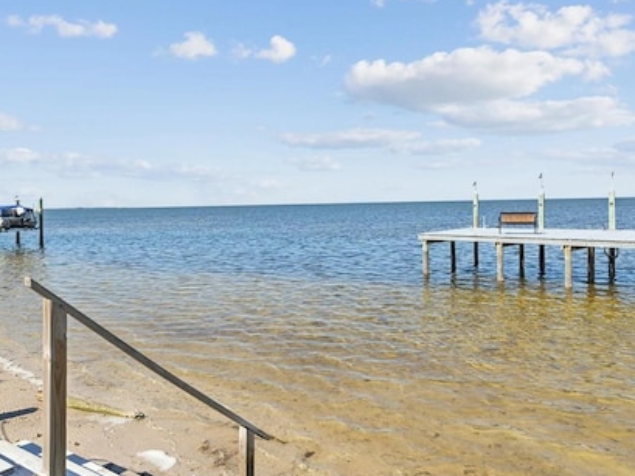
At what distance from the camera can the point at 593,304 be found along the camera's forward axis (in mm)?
18399

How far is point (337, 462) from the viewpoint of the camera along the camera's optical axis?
762 centimetres

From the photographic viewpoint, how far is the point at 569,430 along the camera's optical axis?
8.42m

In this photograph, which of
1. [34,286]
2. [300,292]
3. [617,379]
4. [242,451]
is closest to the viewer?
[34,286]

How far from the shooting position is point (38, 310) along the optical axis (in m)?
18.9

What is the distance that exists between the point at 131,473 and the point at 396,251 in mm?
35130

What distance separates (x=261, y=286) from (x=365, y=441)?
51.3 ft

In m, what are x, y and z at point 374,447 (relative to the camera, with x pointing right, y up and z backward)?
(0.75, -2.68, -8.07)

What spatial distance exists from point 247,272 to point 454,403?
19.9 m

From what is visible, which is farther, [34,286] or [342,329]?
[342,329]

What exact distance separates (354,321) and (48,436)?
40.8ft

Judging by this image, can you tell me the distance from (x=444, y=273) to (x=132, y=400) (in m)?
18.9

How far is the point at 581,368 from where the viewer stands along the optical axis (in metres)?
11.4

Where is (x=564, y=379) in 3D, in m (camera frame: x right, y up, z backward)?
(4.36, -2.49, -10.78)

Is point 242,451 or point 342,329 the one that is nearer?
point 242,451

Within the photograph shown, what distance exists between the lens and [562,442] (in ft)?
26.3

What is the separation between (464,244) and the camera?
45.8 metres

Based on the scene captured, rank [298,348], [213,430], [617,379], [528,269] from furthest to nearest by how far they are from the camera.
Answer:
[528,269] → [298,348] → [617,379] → [213,430]

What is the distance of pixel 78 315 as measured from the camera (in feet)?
13.1

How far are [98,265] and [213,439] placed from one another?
27.0 metres

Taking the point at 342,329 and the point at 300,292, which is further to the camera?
the point at 300,292

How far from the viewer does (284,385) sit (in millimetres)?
10821

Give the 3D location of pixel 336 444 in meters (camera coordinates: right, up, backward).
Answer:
(0.26, -2.68, -8.21)
